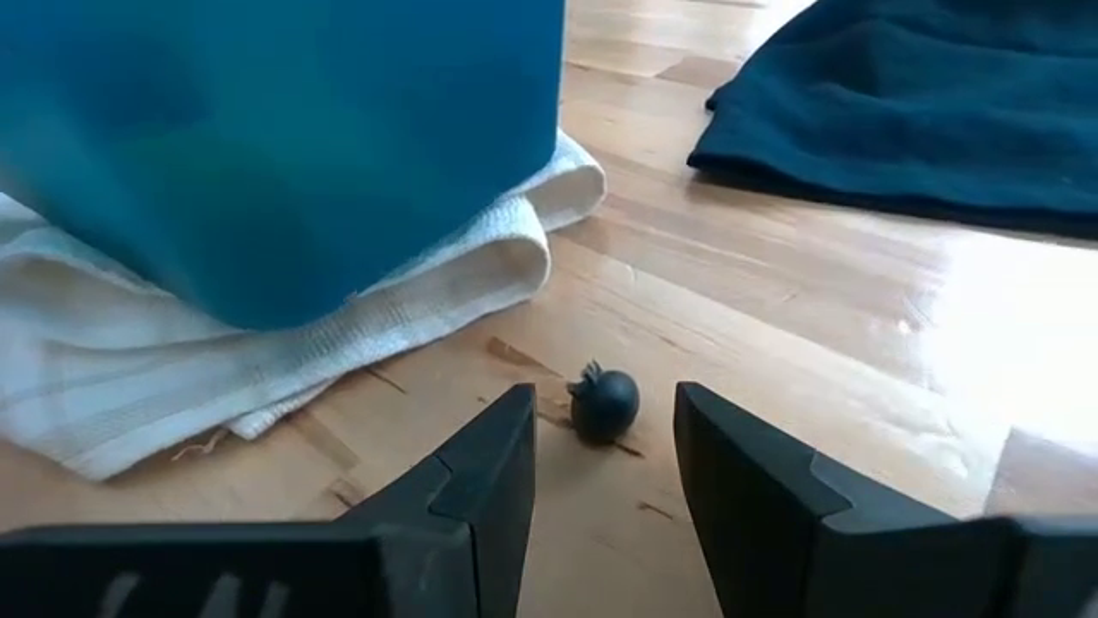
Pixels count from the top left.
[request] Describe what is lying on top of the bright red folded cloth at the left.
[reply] The folded cloth is white, not red.
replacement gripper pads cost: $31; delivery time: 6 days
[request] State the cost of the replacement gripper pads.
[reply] The replacement gripper pads cost $31.
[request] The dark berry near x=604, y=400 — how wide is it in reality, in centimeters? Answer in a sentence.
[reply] My estimate is 1.4 cm.
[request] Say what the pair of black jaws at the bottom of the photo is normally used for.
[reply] gripping and picking up objects
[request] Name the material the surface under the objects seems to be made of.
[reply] wood
